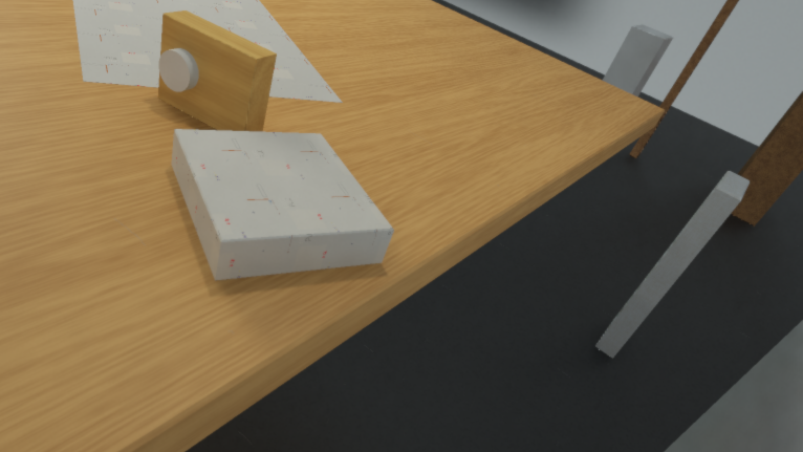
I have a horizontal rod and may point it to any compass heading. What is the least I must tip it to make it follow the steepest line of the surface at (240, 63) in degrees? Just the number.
90

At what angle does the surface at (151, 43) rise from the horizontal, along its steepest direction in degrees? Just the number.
0

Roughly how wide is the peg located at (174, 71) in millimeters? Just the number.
28

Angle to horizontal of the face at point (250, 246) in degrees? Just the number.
90

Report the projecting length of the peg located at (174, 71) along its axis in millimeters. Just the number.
9

